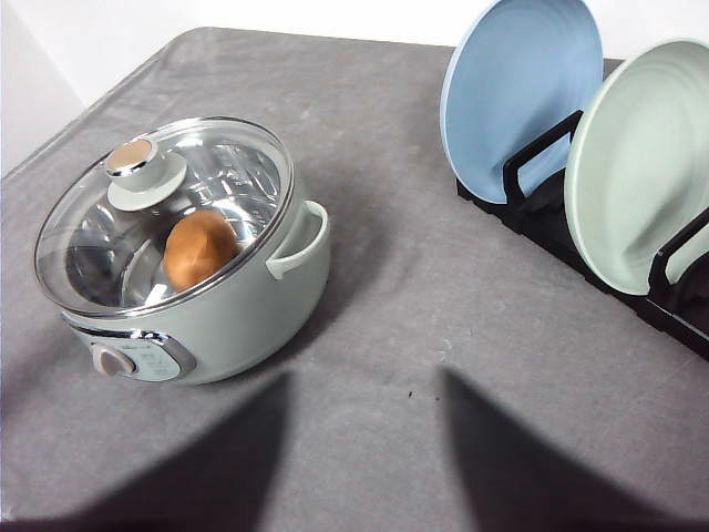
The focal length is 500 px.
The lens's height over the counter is 409 millimeters.
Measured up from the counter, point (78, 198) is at 129 millimeters.
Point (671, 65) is 158 millimeters above the counter.
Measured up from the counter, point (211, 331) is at 91 millimeters.
